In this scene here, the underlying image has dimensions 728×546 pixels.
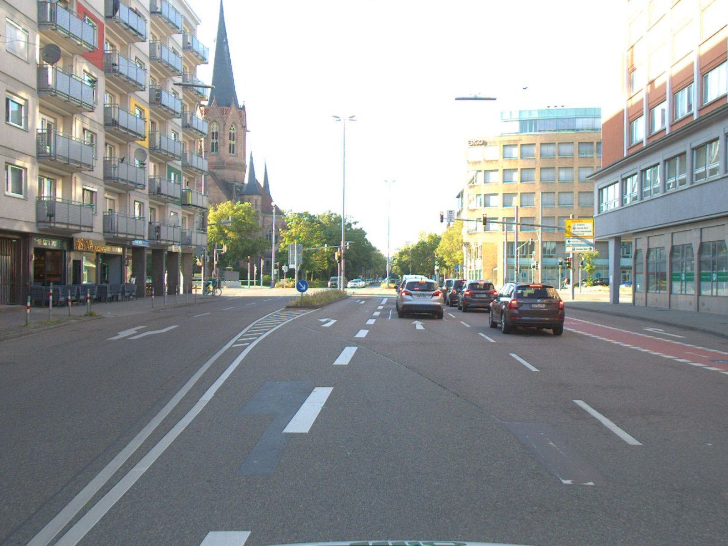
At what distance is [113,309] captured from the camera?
3318 cm

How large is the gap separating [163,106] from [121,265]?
12.2m

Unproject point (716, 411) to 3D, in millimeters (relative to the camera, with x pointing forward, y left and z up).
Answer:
(8629, -4152, -1554)

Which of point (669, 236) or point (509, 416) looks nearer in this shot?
point (509, 416)

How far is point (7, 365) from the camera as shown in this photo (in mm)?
13266

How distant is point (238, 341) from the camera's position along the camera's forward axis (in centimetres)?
1709

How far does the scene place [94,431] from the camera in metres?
7.46

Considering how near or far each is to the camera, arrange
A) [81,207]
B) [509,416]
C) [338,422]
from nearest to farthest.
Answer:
[338,422] < [509,416] < [81,207]

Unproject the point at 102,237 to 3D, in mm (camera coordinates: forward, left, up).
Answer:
(39959, 14206, 1830)

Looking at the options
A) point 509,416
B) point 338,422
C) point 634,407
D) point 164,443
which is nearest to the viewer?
point 164,443

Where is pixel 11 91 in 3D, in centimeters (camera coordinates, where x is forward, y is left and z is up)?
(3037, 1456, 712)

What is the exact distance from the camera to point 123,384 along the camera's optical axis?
415 inches

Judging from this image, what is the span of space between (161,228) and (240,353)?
35632 mm

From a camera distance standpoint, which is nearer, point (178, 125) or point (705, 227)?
point (705, 227)

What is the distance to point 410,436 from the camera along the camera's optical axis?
697 cm

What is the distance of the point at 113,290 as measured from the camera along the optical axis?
131 ft

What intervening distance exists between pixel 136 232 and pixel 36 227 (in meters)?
10.1

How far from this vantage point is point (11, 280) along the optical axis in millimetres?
31976

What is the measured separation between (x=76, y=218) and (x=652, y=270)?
29.7m

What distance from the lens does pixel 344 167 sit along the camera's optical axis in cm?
6232

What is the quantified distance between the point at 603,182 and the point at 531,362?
36940mm

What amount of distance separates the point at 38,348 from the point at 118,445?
10.9 m

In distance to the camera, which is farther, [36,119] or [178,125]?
[178,125]
